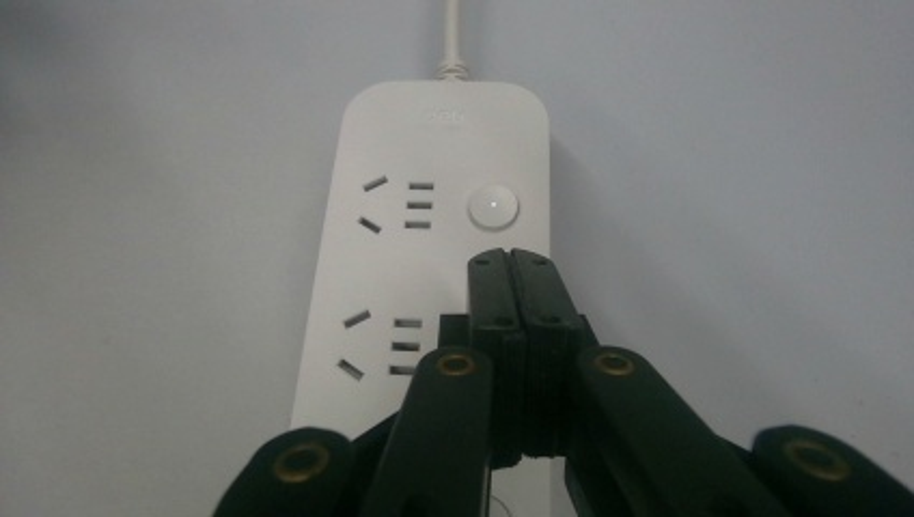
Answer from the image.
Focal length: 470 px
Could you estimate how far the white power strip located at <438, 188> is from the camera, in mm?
The camera is 143 millimetres from the white power strip located at <438, 188>.
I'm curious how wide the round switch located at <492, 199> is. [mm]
15 millimetres wide.
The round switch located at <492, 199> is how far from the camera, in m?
That's 0.139 metres.
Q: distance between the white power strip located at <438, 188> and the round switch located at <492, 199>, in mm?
Just about 17 millimetres.
